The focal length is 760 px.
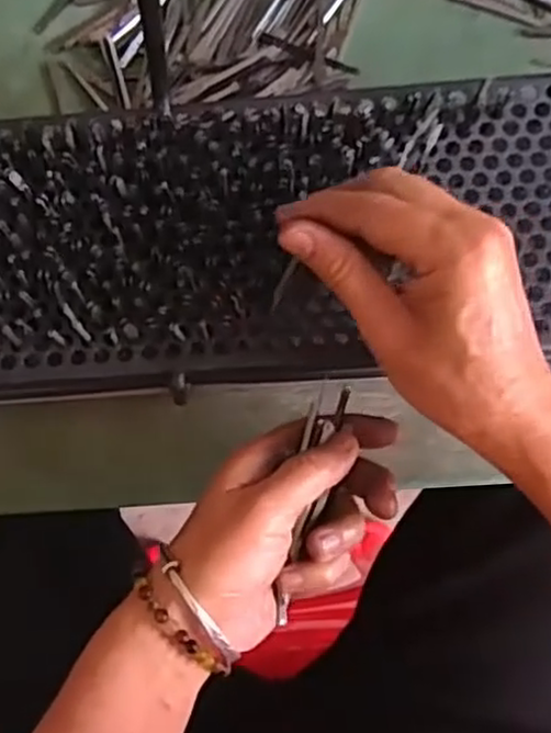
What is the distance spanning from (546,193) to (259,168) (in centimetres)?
14.6

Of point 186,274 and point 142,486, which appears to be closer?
point 186,274

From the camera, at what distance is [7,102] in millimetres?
459

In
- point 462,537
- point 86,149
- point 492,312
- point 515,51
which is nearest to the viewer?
point 492,312

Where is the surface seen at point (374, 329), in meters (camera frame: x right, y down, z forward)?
(0.038, -0.014, 0.308)

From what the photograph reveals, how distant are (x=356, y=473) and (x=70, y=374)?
0.147 meters

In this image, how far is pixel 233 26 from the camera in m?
0.476

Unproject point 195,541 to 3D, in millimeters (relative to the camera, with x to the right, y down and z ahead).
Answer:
(-34, 74, 315)

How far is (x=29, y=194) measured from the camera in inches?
14.30

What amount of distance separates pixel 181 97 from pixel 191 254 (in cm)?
14.8

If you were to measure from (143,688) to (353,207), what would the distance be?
0.697ft

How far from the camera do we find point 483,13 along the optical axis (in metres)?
0.492

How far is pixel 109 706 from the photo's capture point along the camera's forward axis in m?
0.300

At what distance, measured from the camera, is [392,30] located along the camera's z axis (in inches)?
19.28

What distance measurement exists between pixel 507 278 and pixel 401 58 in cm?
25.0

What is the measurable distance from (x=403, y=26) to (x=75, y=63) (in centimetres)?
20.5

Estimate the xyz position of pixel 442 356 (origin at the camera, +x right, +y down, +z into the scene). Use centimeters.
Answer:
(6.1, -0.4, 29.6)

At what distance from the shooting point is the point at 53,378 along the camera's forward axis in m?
0.367

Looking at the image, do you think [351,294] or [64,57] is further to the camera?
[64,57]

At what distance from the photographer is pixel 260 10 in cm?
47.9

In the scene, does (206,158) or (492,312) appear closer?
(492,312)

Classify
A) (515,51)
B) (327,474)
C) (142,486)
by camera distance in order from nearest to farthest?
(327,474) < (142,486) < (515,51)

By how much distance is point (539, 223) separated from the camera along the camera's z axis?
0.399 meters
